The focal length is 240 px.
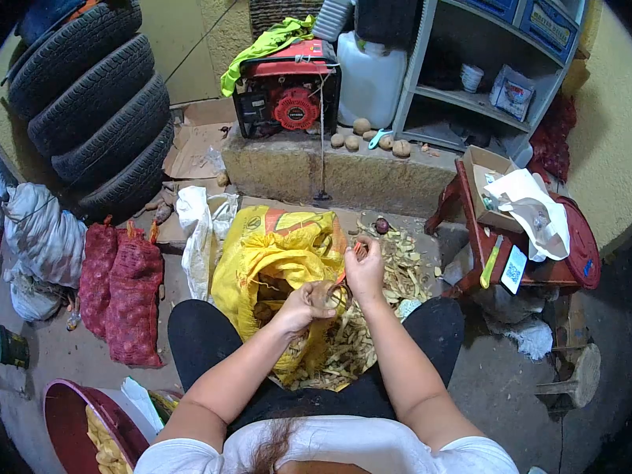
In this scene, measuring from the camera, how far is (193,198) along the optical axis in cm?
73.7

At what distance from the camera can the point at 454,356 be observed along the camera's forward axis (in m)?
0.373

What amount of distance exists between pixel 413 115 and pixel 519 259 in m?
0.662

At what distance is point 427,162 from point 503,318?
2.409 ft

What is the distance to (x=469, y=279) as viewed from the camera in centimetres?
60.4

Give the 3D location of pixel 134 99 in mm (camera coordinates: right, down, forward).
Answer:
(-751, -571, 672)

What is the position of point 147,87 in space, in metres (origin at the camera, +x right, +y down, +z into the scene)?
(-0.742, -0.660, 0.717)

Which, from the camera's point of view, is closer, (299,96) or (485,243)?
(485,243)

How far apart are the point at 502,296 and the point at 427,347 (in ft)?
2.096

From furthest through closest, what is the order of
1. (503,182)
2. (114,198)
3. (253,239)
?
(114,198) → (503,182) → (253,239)

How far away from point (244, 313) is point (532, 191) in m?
0.904

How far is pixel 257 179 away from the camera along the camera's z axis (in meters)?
0.994

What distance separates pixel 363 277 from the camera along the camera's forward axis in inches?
15.06

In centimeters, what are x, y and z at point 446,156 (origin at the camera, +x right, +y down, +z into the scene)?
(52.0, -32.4, 83.6)

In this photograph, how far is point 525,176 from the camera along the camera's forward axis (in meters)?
0.575

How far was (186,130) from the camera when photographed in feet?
3.859

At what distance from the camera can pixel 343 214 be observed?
3.584 ft

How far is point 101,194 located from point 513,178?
163.0 centimetres

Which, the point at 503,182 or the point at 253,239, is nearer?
the point at 253,239

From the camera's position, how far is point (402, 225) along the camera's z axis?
3.515ft

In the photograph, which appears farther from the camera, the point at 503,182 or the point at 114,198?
the point at 114,198

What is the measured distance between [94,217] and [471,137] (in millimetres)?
1756

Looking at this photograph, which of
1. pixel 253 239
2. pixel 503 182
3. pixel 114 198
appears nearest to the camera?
pixel 253 239
